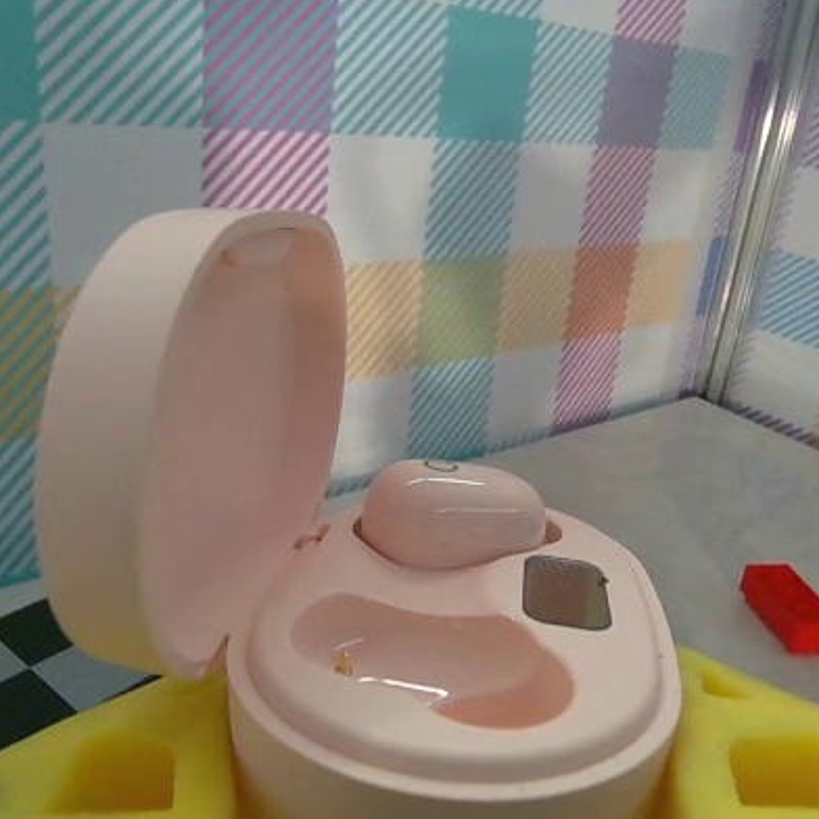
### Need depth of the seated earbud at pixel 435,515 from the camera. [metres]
0.085 metres.

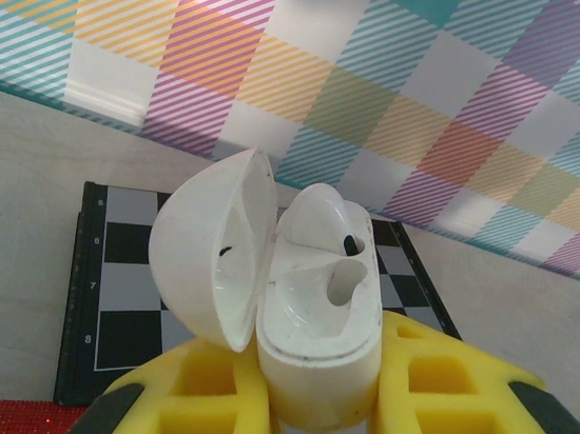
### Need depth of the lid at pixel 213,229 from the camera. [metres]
0.059 metres.

